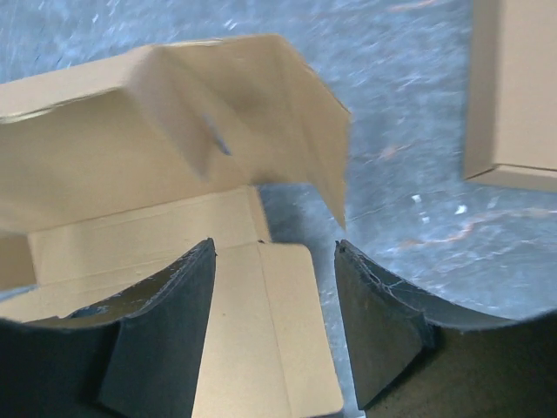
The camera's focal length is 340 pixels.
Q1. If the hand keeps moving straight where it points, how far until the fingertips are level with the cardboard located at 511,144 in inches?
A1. 5.8

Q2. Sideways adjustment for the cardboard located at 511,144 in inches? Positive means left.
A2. -8.1

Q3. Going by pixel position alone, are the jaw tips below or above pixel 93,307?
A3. above

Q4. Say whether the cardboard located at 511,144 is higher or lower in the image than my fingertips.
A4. higher

